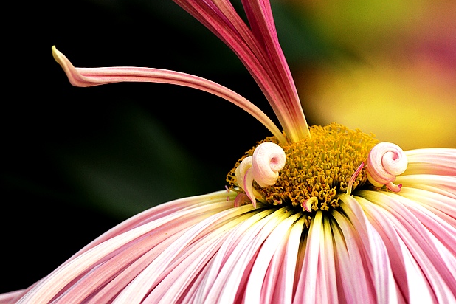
[request] The yellow disc floret — depth? Measure in inches. Reply in plain English.
[reply] The camera is 5.5 inches from the yellow disc floret.
[request] Need depth of the pink and white petal seen at (x=159, y=77) from the camera. Measure in inches. Reply in plain English.
[reply] It's roughly 5.4 inches from the lens.
[request] If I'm looking through this camera, how far away is point (x=300, y=192)? Measure in inches. Reply in plain English.
[reply] Close to 5.4 inches.
[request] Give me the depth of point (x=413, y=229). Measure in inches. Reply in plain English.
[reply] Roughly 5.0 inches.
[request] Can you estimate how far point (x=300, y=192) is from point (x=401, y=210)? Measure in inches. Reply in plain English.
[reply] I get 0.6 inches.
[request] How far off is point (x=401, y=210) from whoever took this picture? Measure in inches. Reply in plain English.
[reply] Somewhere near 5.1 inches.
